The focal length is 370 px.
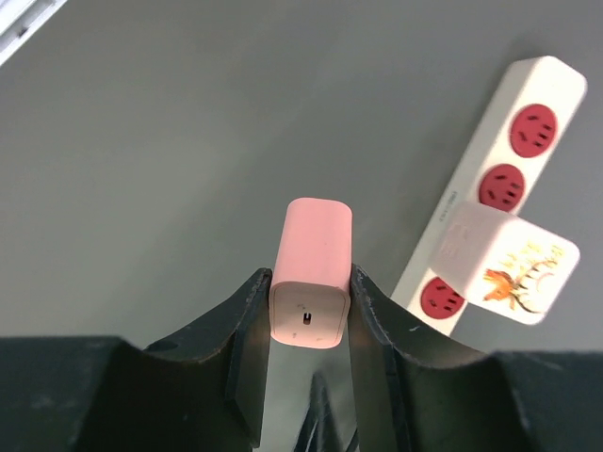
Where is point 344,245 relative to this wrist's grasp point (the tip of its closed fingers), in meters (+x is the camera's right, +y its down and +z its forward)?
(0.013, -0.012, -0.016)

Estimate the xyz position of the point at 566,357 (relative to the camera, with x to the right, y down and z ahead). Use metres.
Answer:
(0.024, 0.012, 0.033)

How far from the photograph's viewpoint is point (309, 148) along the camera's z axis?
26.0cm

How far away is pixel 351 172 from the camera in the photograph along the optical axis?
0.269 m

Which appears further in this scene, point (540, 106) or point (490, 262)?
point (540, 106)

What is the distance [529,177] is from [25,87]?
1.126ft

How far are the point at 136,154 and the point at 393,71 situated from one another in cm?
18.5

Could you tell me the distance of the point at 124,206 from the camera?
0.251 m

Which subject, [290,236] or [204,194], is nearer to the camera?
[290,236]

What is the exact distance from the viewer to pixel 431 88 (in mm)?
262

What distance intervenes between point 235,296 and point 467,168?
22.7cm

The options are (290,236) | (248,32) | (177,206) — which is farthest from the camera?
(177,206)

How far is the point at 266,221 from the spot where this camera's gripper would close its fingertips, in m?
0.126

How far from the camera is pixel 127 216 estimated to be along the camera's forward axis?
0.253 meters

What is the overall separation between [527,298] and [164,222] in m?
0.239

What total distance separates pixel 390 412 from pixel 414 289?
0.734 feet

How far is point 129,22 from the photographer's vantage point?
22.4 cm

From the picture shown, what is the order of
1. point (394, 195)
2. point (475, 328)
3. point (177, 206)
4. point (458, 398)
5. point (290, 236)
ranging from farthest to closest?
point (475, 328)
point (394, 195)
point (177, 206)
point (290, 236)
point (458, 398)

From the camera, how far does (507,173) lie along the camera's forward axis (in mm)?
262

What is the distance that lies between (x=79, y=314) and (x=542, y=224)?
1.217 feet

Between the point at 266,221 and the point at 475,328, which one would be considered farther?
the point at 475,328

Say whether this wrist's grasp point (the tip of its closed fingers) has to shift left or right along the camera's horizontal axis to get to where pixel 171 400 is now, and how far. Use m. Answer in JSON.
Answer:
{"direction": "left", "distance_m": 0.020}

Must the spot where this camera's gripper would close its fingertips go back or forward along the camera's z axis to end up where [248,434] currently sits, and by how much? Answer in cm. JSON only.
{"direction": "back", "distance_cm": 5.7}

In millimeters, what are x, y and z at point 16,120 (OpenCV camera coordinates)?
(-182, -67, 228)

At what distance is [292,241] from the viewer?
0.132 metres

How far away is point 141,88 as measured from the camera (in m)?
0.234

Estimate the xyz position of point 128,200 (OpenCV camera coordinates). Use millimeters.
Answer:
(-122, -18, 251)
